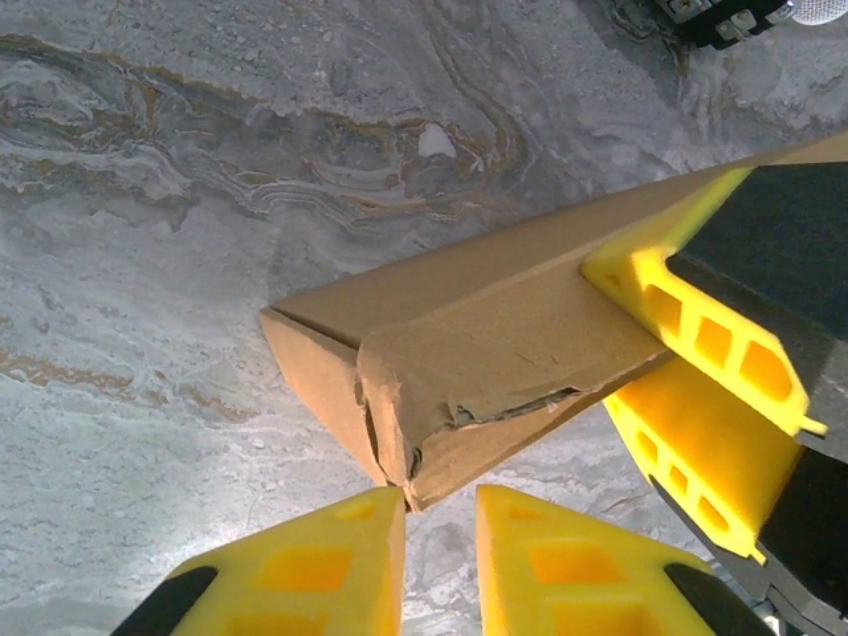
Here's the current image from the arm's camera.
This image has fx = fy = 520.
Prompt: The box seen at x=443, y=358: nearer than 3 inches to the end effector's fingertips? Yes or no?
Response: yes

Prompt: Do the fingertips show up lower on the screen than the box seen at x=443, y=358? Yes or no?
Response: yes

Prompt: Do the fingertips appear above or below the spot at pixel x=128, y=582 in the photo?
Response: above

